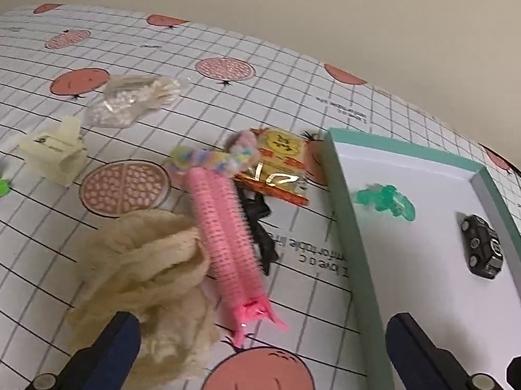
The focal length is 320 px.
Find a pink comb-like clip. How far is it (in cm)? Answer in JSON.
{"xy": [223, 228], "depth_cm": 17.6}
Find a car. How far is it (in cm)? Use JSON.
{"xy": [481, 239], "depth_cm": 26.1}
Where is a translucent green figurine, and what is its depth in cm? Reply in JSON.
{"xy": [386, 197], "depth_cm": 26.6}
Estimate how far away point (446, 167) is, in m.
0.330
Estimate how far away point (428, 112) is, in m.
0.465
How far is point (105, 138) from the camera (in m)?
0.256
